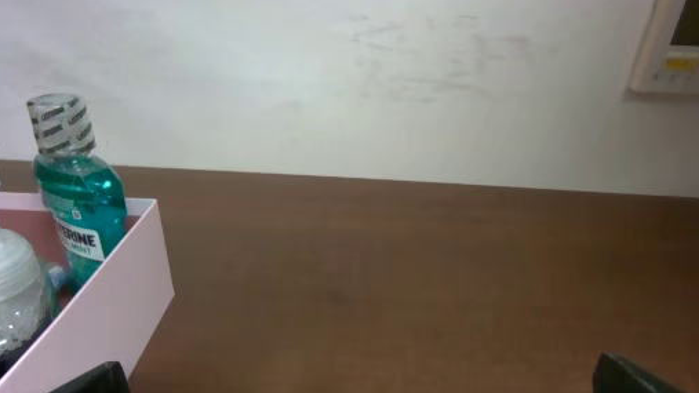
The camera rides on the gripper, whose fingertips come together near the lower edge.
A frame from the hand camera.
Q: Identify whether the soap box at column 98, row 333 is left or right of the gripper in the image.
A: Left.
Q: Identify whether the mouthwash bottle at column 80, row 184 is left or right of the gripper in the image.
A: Left.
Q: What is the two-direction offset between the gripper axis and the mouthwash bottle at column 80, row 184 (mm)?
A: 176 mm to the left; 28 mm down.
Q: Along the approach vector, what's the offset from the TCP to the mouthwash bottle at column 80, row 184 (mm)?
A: 205 mm.
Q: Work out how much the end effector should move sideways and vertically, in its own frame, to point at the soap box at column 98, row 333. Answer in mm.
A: 150 mm to the left; 101 mm down.
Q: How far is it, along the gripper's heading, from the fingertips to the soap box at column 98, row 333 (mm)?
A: 144 mm.
